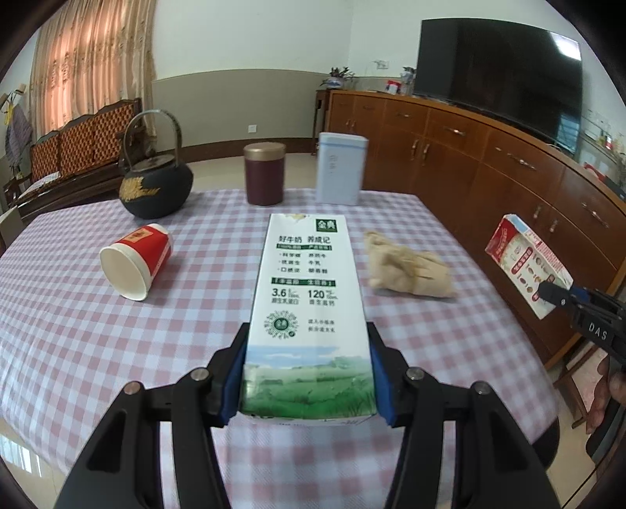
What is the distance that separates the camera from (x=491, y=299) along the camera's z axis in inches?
9.97

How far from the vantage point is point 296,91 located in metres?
2.018

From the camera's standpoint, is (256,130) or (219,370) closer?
(219,370)

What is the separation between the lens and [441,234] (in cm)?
37.6

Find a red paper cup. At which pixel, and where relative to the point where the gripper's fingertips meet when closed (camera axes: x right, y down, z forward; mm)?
(135,266), offset (-169, -35, 64)

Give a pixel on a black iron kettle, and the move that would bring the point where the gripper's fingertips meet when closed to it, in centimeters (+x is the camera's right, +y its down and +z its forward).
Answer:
[155,188], offset (-23.9, -15.9, 17.9)

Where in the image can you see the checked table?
[78,333]

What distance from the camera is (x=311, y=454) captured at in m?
0.128

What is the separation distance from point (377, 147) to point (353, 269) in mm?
1566

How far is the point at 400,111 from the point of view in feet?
3.641

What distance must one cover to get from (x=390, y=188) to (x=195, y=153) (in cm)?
195.6

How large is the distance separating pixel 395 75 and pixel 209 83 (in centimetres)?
172.3

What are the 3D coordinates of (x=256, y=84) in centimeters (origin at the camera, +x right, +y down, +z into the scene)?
(-50.0, -182.4, 185.1)

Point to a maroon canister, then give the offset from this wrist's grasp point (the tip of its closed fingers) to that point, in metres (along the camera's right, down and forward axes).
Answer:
(264, 174), offset (-0.068, -0.186, 0.238)

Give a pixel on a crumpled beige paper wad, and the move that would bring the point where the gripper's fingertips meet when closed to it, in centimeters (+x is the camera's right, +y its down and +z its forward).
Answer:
[407,270], offset (10.7, -3.1, 10.5)

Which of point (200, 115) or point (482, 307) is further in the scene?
point (200, 115)

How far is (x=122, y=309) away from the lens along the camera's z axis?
0.684ft

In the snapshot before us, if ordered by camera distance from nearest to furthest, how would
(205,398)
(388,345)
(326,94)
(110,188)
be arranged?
1. (205,398)
2. (388,345)
3. (110,188)
4. (326,94)

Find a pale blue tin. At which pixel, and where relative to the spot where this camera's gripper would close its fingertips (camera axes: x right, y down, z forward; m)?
(340, 174), offset (0.061, -0.194, 0.259)

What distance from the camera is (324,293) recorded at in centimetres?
11.5

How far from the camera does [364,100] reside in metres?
1.367

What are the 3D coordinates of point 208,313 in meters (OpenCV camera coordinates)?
(-0.097, 0.046, 0.221)

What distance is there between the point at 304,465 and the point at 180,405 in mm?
118
